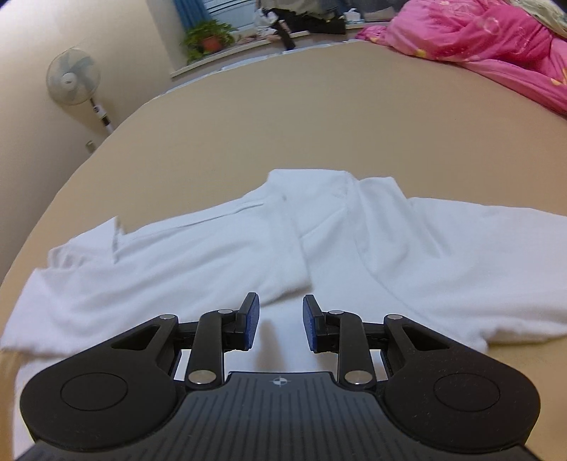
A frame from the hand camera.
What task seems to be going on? A robot gripper seems to be folding or spreading out a white garment on a flat tan surface.
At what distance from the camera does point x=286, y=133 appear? Approx. 40.1 centimetres.
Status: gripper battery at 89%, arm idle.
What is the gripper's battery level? 89%
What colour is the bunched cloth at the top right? Bright pink
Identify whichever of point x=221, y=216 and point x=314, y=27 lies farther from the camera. Point x=314, y=27.
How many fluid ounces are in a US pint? There are 16 US fluid ounces in a US pint.
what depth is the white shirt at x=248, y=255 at Approx. 23.0 centimetres.
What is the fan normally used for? A fan is normally used to move air and keep people cool.
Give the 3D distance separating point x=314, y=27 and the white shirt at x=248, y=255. Approx. 201.3 centimetres.
